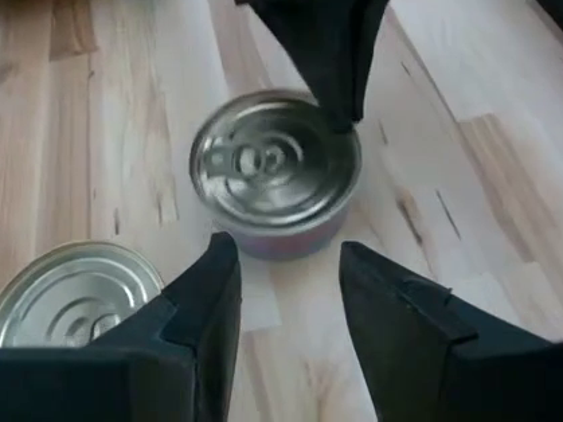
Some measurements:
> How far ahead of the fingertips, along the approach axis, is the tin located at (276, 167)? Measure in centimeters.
10.6 cm.
